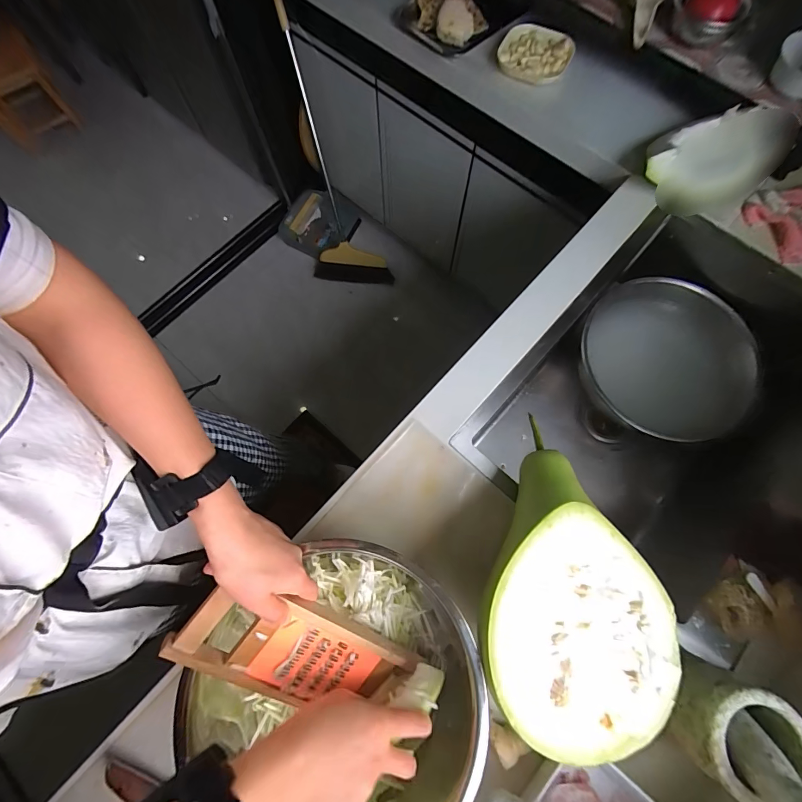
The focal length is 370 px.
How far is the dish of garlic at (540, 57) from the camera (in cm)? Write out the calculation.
Edge pixels: (496, 52), (575, 52)
Actual span ≈ 15.2 cm
Apparent span = 575 - 496 = 79 px
Distance = focal length * actual span / apparent span = 370 * 15.2 / 79 = 71.2 cm
